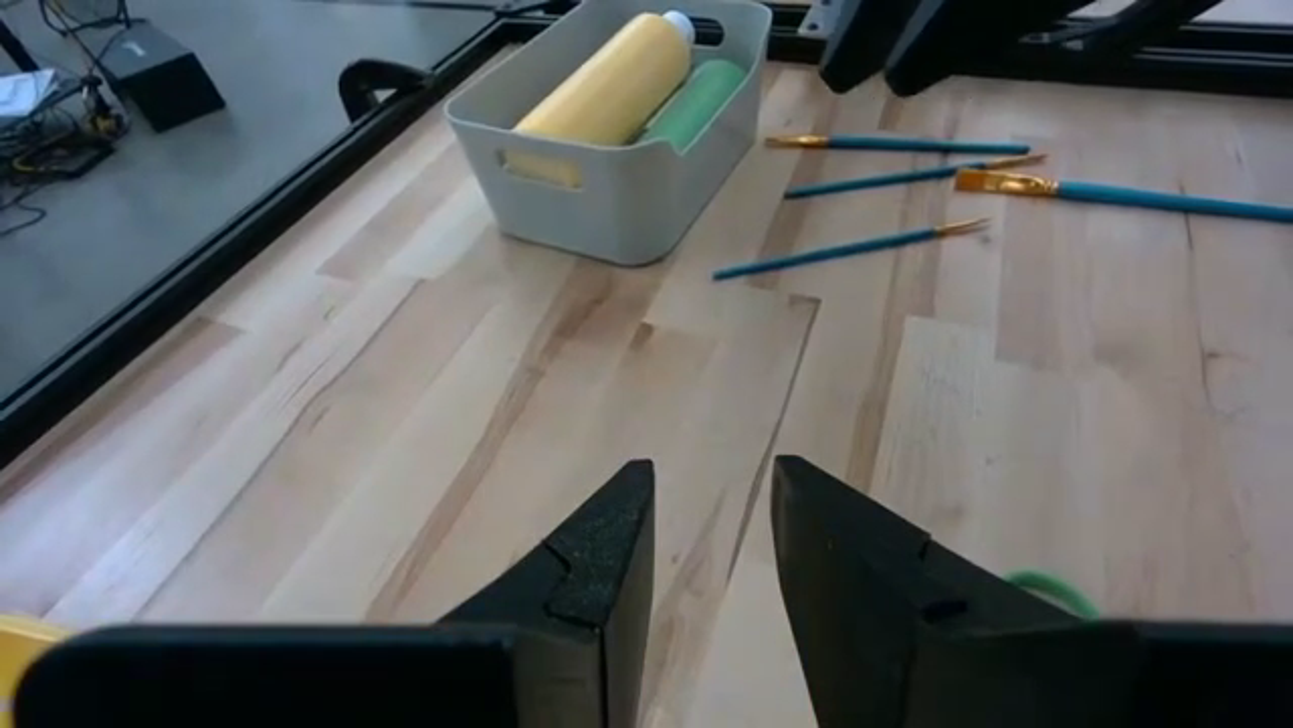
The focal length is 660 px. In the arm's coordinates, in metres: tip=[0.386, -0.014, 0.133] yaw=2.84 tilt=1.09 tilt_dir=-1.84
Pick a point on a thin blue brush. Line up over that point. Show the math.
Thin blue brush: pixel (904, 239)
Where the gripper would land: (720, 726)
Gap right in the picture ≈ 0.125 m
Gap up in the picture ≈ 0.251 m
Picture right, in the arm's axes = (cos(yaw), sin(yaw)) = (cos(2.84), sin(2.84)) = (-0.955, 0.297)
Picture up, in the arm's axes = (-sin(yaw), cos(yaw)) = (-0.297, -0.955)
Move = gap right × picture right + gap up × picture up = 0.125 × (-0.955, 0.297) + 0.251 × (-0.297, -0.955) = (-0.194, -0.203) m
New position = tip + move = (0.386, -0.014) + (-0.194, -0.203) = (0.192, -0.217) m
Distance to move = √((-0.194)² + (-0.203)²) = 0.281 m
Lined up to begin with (within 0.02 m)? 0.281 ≥ 0.02, so no
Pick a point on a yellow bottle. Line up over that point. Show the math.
Yellow bottle: pixel (603, 102)
Where the gripper would land: (720, 726)
Gap right in the picture ≈ -0.044 m
Gap up in the picture ≈ 0.305 m
Picture right, in the arm's axes = (cos(yaw), sin(yaw)) = (cos(2.84), sin(2.84)) = (-0.955, 0.297)
Picture up, in the arm's axes = (-sin(yaw), cos(yaw)) = (-0.297, -0.955)
Move = gap right × picture right + gap up × picture up = -0.044 × (-0.955, 0.297) + 0.305 × (-0.297, -0.955) = (-0.049, -0.304) m
New position = tip + move = (0.386, -0.014) + (-0.049, -0.304) = (0.337, -0.318) m
Distance to move = √((-0.049)² + (-0.304)²) = 0.308 m
Lined up to begin with (within 0.02 m)? 0.308 ≥ 0.02, so no
